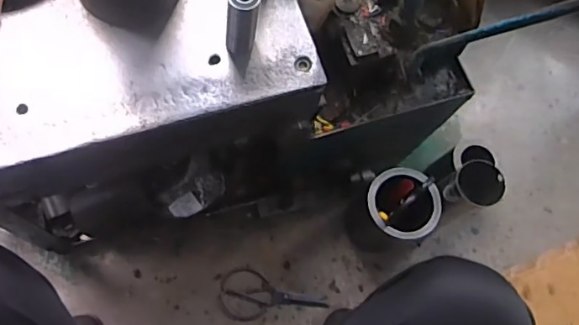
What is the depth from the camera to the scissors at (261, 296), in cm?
93.1
